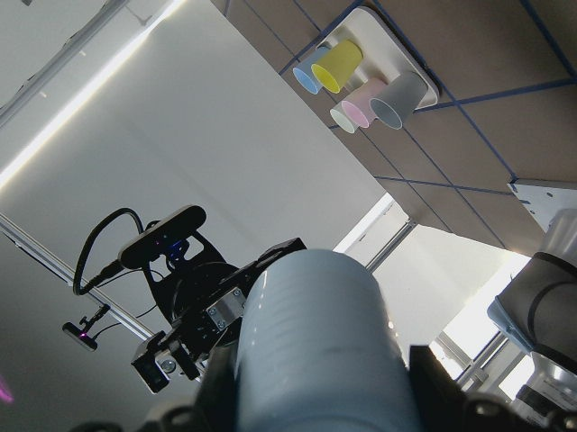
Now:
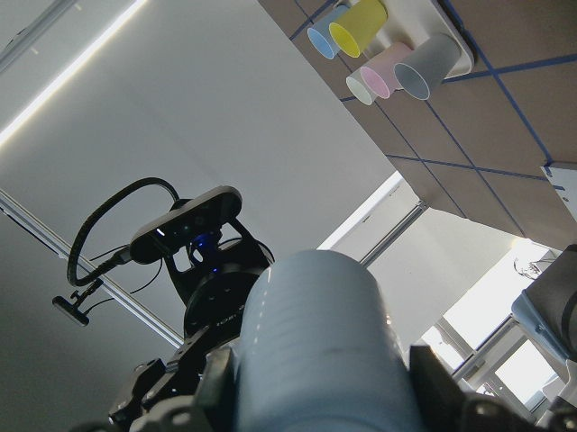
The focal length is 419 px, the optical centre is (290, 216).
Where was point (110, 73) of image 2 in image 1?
[110, 108]
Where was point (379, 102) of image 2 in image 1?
[363, 129]
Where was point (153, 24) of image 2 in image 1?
[151, 62]
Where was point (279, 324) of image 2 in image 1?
moved
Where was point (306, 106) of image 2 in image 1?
[298, 132]
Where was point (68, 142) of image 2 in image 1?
[71, 176]
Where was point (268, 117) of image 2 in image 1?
[262, 144]
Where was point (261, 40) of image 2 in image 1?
[253, 72]
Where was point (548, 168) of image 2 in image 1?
[513, 185]
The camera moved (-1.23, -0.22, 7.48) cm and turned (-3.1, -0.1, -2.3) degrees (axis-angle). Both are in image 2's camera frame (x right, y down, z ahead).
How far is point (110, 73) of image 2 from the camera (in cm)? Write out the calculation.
Same point in image 1: (110, 108)
Lens distortion: small
Without the rotation = (110, 108) rotated by (3.1, 0.1, 2.3) degrees = (113, 76)
Disparity in x = 113 - 110 = 3 px, too small to triangulate
Depth by eye ~ 211.8 cm
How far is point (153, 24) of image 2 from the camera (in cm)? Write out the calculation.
Same point in image 1: (151, 62)
Lens distortion: small
Without the rotation = (151, 62) rotated by (3.1, 0.1, 2.3) degrees = (156, 30)
Disparity in y = 30 - 24 = 6 px, too small to triangulate
Depth by eye ~ 210.8 cm
